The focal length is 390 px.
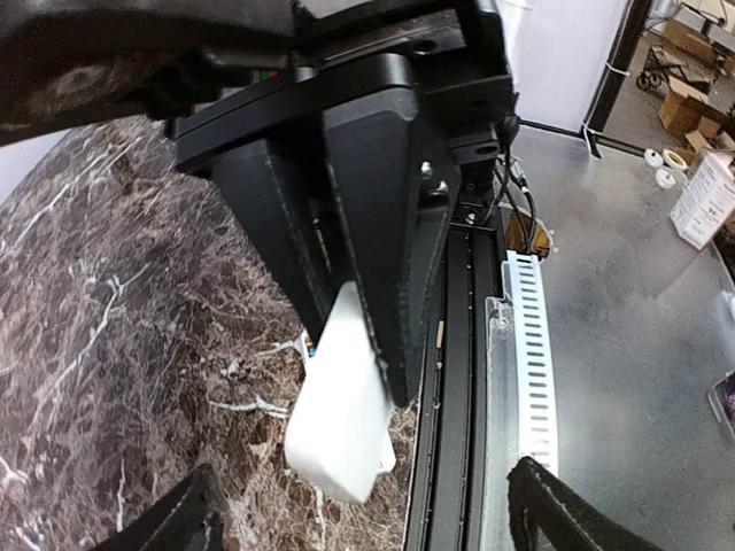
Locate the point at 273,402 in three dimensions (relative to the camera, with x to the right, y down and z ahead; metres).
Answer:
(-0.071, 0.106, 0.318)

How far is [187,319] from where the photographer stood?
14.32 inches

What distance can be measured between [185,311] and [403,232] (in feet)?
1.117

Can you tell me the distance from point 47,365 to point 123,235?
0.187 metres

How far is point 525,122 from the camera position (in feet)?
2.077

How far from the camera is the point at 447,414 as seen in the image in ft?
1.034

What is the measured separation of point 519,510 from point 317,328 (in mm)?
72

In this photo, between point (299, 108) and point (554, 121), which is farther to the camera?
point (554, 121)

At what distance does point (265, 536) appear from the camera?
24.9 cm

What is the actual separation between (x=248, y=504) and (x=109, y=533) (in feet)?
0.422

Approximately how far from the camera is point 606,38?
18.52 inches

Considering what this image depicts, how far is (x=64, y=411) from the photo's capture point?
11.46 inches

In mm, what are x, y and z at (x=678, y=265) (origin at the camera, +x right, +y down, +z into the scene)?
(456, -16, 432)

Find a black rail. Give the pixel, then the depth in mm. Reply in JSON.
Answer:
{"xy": [459, 379], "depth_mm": 336}

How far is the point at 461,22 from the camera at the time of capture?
0.249 feet

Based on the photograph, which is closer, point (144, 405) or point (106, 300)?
point (144, 405)

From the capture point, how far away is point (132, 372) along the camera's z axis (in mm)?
325

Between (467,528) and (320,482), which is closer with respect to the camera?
(320,482)
